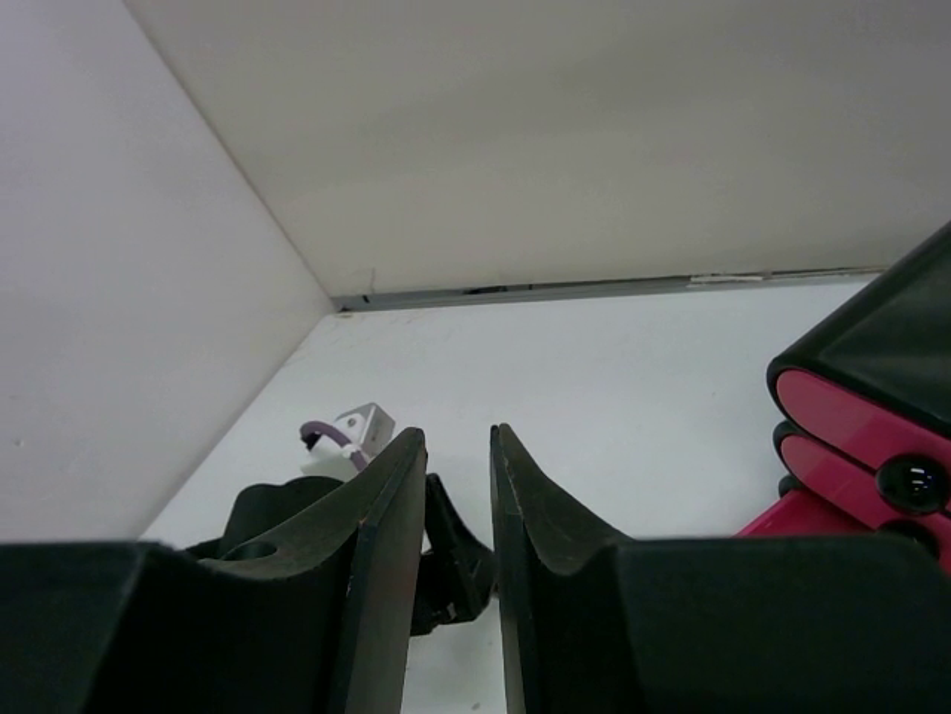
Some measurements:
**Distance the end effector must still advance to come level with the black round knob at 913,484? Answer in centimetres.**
roughly 4.7 centimetres

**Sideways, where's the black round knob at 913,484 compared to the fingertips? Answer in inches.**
8.1 inches to the right

